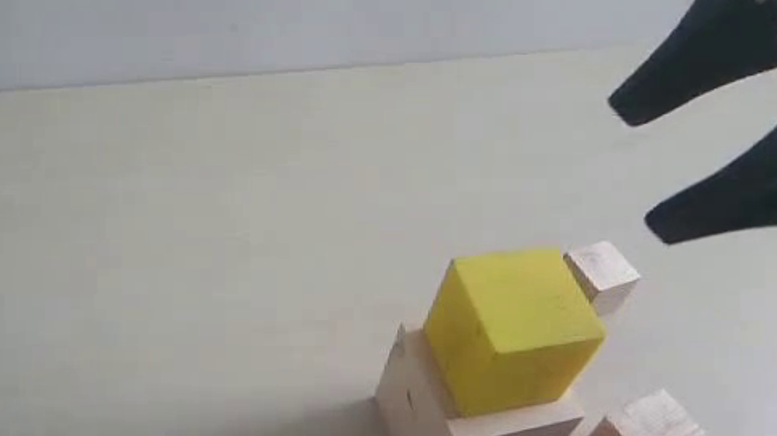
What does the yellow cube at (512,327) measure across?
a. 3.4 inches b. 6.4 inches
a. 3.4 inches
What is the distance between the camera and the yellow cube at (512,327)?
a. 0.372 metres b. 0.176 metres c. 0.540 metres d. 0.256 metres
a. 0.372 metres
